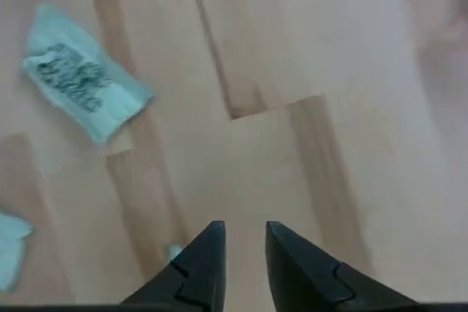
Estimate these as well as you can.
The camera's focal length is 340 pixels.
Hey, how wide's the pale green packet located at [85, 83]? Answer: Just about 3.1 centimeters.
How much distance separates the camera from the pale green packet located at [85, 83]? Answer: Estimated at 14.1 centimeters.
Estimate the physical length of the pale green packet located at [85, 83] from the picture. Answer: Around 5.8 centimeters, longest side.
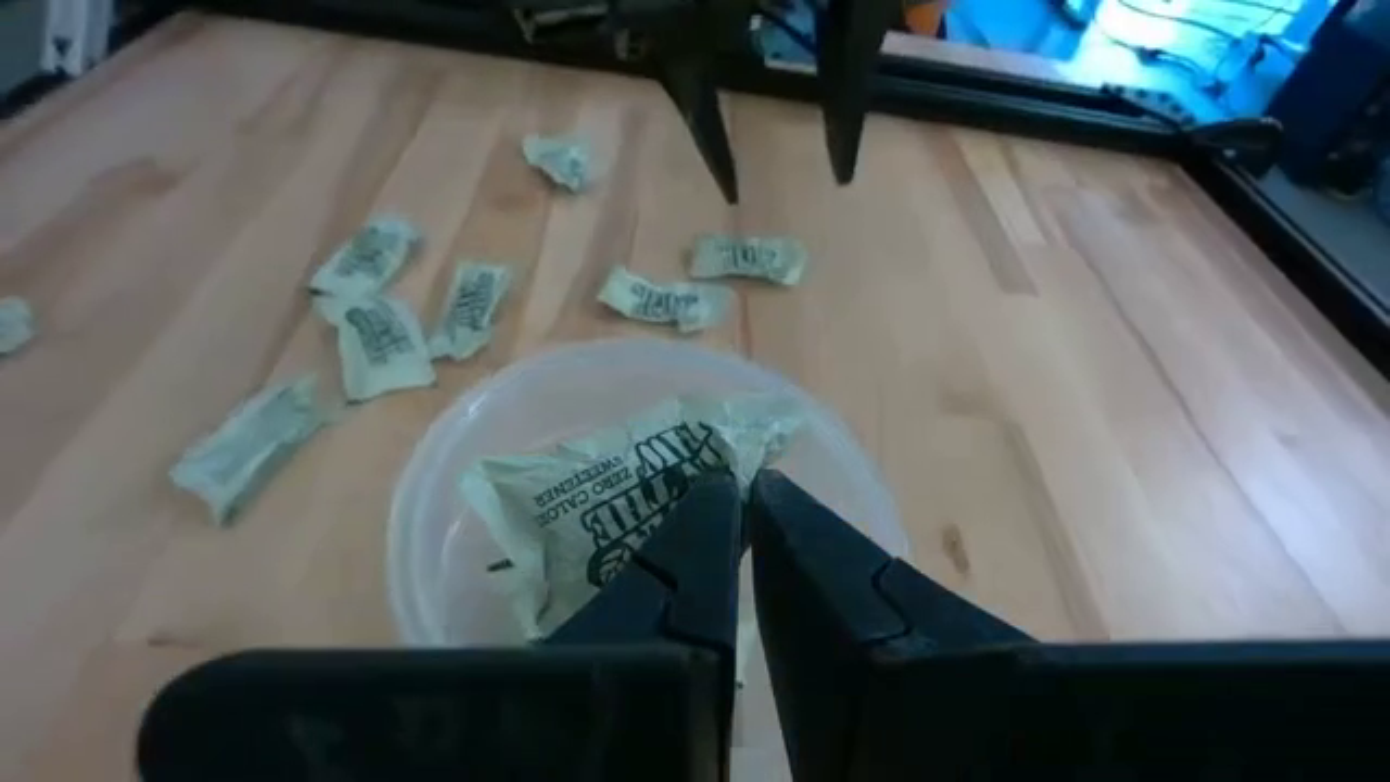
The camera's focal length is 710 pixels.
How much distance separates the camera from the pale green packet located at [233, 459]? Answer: Estimated at 22.6 centimeters.
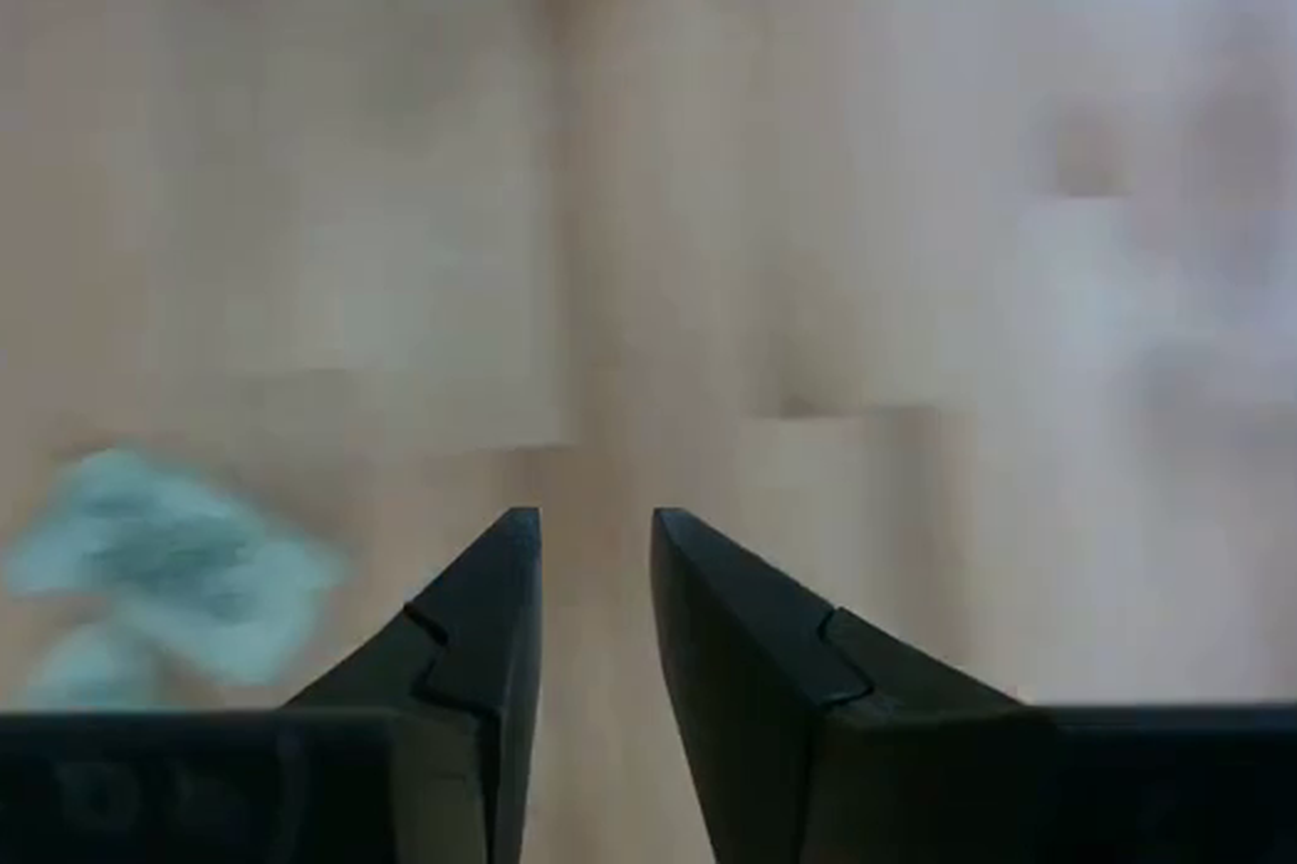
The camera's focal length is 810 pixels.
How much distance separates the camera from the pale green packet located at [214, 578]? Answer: Estimated at 16.0 centimeters.
